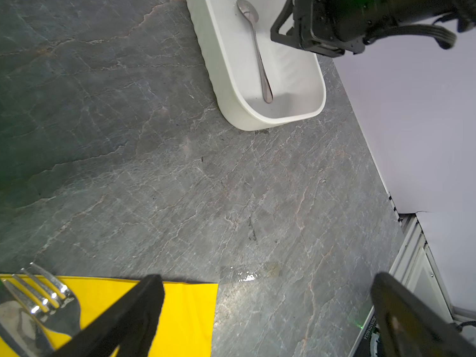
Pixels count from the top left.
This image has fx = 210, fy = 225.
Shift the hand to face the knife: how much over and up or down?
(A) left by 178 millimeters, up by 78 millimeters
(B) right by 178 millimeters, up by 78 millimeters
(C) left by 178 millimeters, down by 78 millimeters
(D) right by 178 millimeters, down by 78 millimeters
(C)

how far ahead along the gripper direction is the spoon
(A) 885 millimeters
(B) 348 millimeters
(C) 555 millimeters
(B)

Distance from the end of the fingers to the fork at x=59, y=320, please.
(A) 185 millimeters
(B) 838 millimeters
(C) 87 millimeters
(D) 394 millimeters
(A)

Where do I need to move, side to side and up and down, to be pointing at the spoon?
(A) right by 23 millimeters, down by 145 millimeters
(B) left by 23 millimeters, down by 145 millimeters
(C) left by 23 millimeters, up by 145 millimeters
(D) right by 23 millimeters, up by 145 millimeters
(C)

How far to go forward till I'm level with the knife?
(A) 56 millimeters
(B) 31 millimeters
(B)

